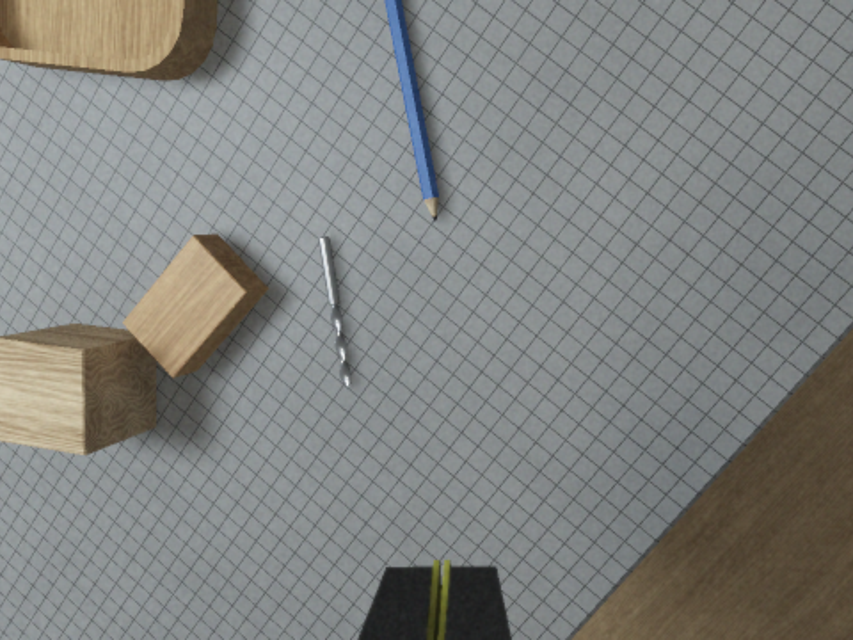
The side of the gripper that the pencil is on is the left.
Compared with the fingertips, the block at (194, 304) sits off to the side by 5.6 inches left.
Measured left/right from the fingertips, the cube at (73, 388) sits 7.6 inches left.
Moving straight along its axis, the tool tip reaches the level of the cube at (73, 388) after 8.1 inches.
